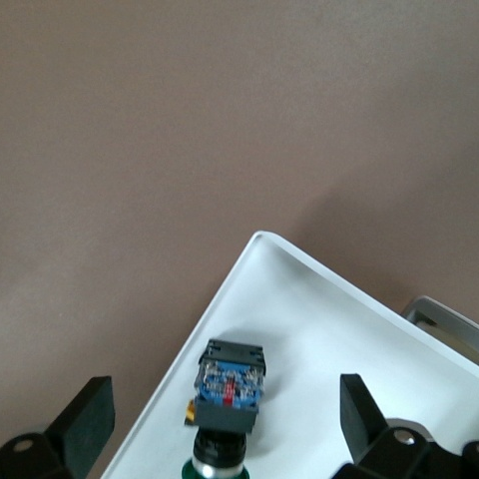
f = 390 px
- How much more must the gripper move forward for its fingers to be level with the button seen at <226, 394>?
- 39 mm or so.
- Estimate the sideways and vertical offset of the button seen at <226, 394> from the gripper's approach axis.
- It's 3 mm to the left and 27 mm down.
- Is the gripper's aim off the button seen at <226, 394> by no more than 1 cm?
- Nope
